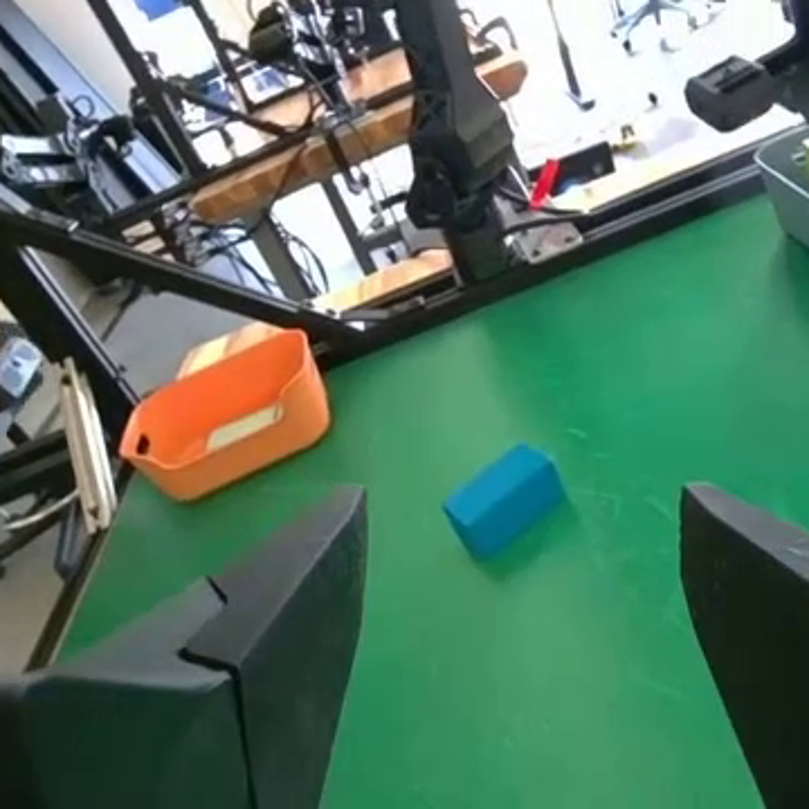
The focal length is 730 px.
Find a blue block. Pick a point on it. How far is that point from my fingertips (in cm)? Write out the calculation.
Where the fingertips would meet: pixel (533, 519), depth ≈ 10.9 cm
Blue block: pixel (506, 497), depth ≈ 38.9 cm
Ahead = object depth − fingertip depth = 38.9 − 10.9 = 28.0 cm
Right of the fingertips ≈ 1.3 cm
Down from the fingertips ≈ 3.6 cm
Total distance = √(ahead² + right² + down²) = √(28.0² + 1.3² + 3.6²) = 28.3 cm
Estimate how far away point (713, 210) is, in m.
0.624
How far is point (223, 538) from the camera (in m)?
0.502
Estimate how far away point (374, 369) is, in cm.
62.7
